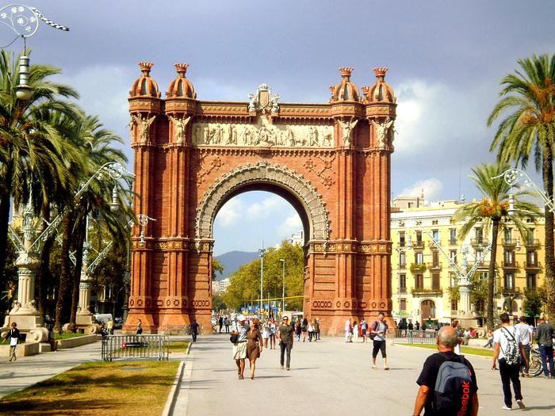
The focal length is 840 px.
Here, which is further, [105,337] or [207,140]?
[207,140]

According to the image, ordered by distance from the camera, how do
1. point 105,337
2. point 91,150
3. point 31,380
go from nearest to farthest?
1. point 31,380
2. point 105,337
3. point 91,150

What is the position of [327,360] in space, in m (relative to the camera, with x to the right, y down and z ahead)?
(1.77, 5.46, 29.95)

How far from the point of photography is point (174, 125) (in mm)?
53356

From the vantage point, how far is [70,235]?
43.3 m

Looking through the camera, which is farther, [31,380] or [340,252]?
[340,252]

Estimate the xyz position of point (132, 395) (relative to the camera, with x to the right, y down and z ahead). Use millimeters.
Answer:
(-2927, 3801, 16974)

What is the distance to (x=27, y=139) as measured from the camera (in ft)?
92.4

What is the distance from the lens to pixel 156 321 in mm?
52389

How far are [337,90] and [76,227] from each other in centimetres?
1921

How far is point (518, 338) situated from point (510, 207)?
58.4 ft

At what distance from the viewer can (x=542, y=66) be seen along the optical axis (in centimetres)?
3629

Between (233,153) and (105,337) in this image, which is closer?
(105,337)

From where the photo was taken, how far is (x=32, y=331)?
34.3 m

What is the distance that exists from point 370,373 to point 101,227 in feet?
165

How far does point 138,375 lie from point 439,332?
14.4 meters

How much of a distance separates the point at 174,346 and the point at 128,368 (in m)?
12.9

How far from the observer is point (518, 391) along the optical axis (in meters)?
16.0

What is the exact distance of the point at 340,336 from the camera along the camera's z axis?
2075 inches

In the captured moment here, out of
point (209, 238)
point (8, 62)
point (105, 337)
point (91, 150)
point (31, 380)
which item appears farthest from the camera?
point (209, 238)

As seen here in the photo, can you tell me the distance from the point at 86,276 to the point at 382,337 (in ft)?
111

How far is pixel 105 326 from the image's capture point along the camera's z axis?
55334mm

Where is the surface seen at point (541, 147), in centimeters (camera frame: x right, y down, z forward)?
(1141, -260, 3617)
